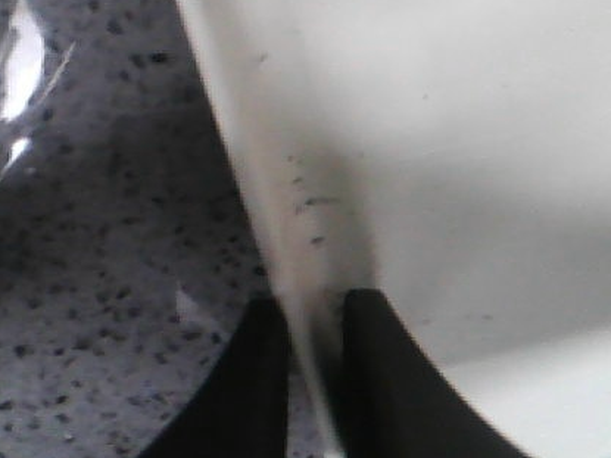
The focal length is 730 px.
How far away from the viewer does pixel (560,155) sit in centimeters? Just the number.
12.5
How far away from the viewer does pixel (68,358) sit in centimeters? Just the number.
9.4
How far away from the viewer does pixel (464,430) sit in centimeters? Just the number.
8.1
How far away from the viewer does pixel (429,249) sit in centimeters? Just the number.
12.7
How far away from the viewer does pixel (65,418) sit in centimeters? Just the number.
9.4
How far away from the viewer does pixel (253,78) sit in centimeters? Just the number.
11.5
